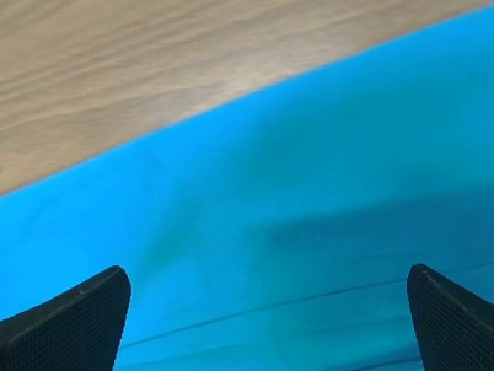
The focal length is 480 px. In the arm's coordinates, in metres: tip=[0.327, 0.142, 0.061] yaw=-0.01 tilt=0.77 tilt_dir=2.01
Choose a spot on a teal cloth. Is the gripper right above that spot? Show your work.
Teal cloth: pixel (493, 149)
Where the gripper would land: (312, 244)
Error right in the picture: about 0.063 m
Error up in the picture: about 0.038 m
Picture right, in the arm's axes = (cos(yaw), sin(yaw)) = (cos(-0.01), sin(-0.01)) = (1.000, -0.010)
Picture up, in the arm's axes = (-sin(yaw), cos(yaw)) = (0.010, 1.000)
Move = error right * picture right + error up * picture up = 0.063 * (1.000, -0.010) + 0.038 * (0.010, 1.000) = (0.063, 0.037) m
Target = tip + move = (0.327, 0.142) + (0.063, 0.037) = (0.390, 0.179) m
Distance to move = sqrt(0.063^2 + 0.037^2) = 0.073 m
Lined up (within 0.02 m)? 0.073 >= 0.02, so no
